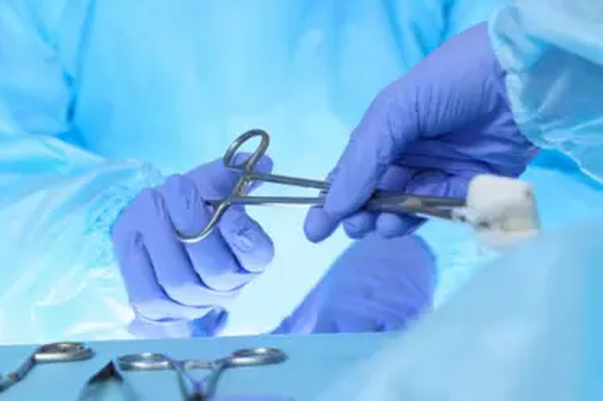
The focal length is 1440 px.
how far away is the blue latex glove seen at <426, 140> from the camera in this shot
[A] 2934 mm [B] 899 mm [C] 1978 mm [D] 1333 mm
Answer: [B]
